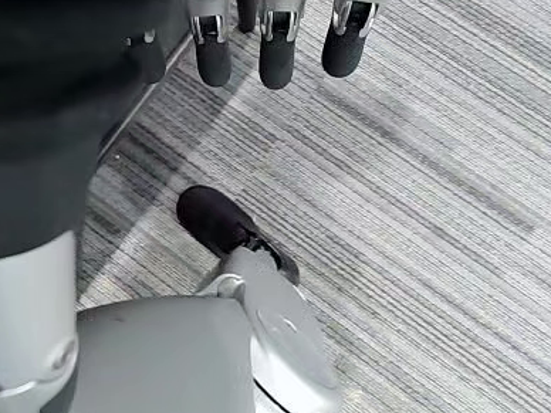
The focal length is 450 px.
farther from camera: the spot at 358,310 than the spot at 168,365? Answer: yes
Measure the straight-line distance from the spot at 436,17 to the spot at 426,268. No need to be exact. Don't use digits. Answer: three hundred fifty-one millimetres
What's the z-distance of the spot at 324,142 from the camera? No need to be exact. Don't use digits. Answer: six hundred twenty-six millimetres
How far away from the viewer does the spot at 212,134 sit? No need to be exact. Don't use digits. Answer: six hundred eighteen millimetres
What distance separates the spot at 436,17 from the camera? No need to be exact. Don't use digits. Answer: six hundred forty-six millimetres
